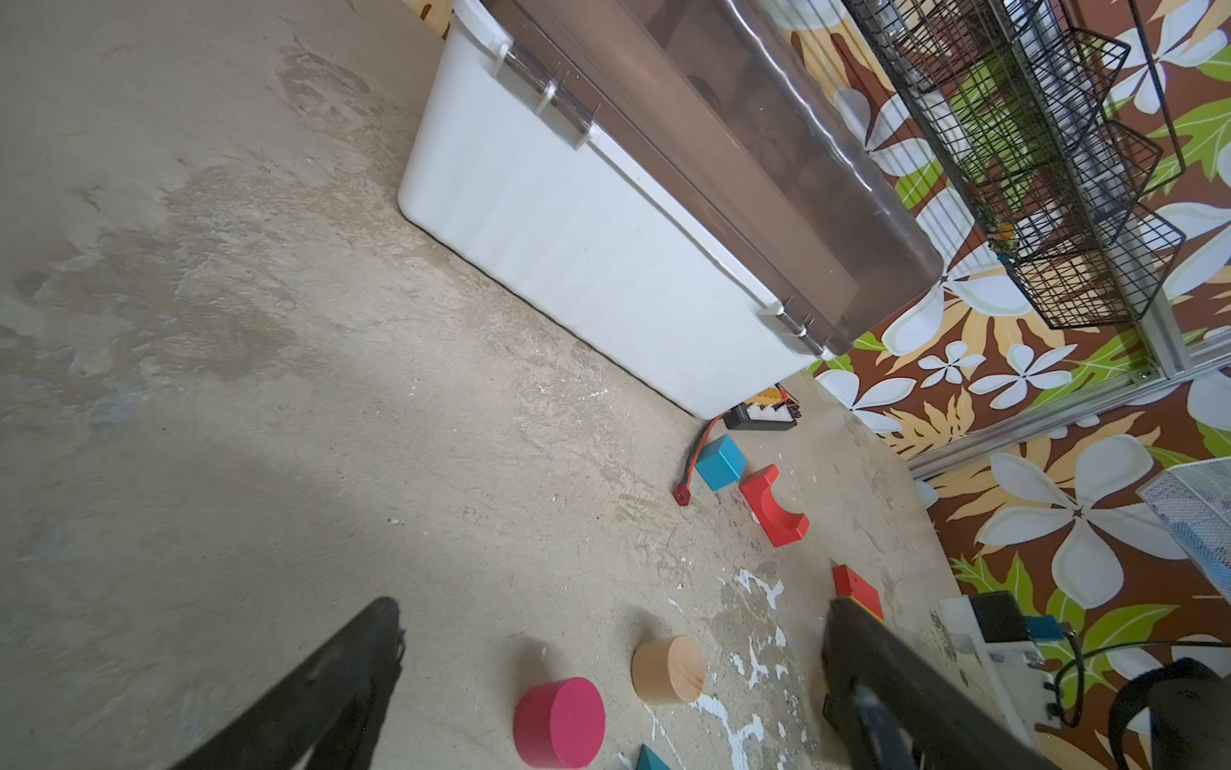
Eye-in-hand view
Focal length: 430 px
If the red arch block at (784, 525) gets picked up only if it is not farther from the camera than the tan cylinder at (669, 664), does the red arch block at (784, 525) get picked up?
No
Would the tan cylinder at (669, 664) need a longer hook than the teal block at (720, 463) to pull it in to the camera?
No
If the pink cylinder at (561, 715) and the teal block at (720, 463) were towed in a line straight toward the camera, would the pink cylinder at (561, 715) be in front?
Yes
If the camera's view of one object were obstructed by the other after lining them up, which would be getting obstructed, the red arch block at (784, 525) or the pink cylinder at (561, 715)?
The red arch block
